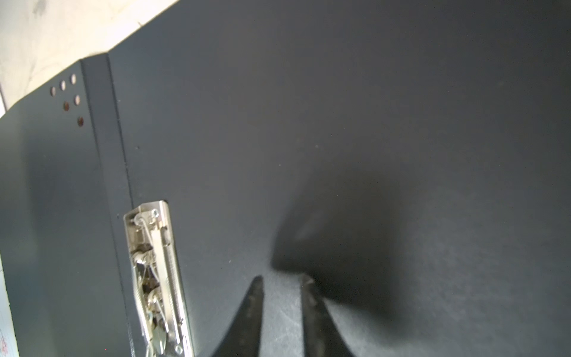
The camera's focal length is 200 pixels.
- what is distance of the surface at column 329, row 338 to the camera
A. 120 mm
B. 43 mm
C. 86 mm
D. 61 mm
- D
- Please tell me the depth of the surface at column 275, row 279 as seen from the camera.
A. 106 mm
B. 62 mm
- A
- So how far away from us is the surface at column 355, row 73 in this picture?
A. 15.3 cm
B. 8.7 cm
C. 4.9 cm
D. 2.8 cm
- B
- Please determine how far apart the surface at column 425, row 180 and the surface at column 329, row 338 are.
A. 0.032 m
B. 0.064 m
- B
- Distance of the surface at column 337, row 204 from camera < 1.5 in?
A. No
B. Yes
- A
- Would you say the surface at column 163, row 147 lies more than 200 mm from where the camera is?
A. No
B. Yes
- A
